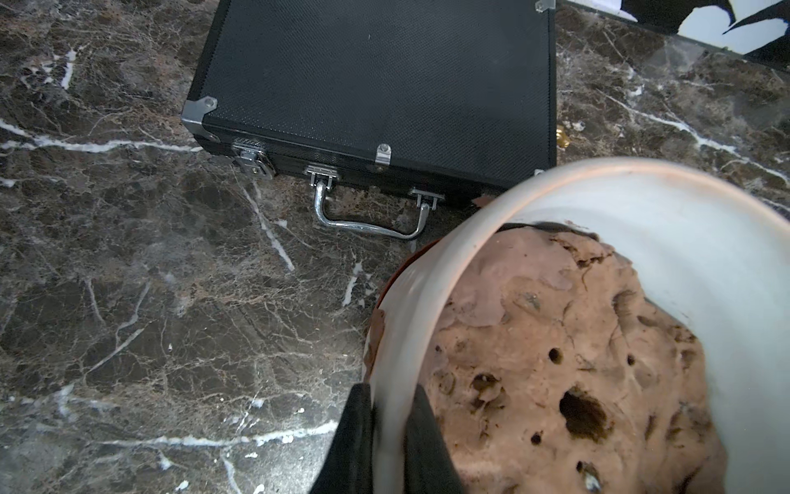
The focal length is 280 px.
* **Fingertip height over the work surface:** 150 mm
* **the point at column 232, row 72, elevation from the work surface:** 60 mm
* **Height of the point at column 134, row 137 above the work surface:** 0 mm
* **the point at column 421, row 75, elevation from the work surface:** 60 mm
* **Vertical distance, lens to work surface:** 253 mm
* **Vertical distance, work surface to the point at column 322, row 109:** 59 mm
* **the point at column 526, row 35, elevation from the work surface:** 61 mm
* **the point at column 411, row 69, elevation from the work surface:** 60 mm
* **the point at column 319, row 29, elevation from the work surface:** 61 mm
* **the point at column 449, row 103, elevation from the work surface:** 59 mm
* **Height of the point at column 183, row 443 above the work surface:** 0 mm
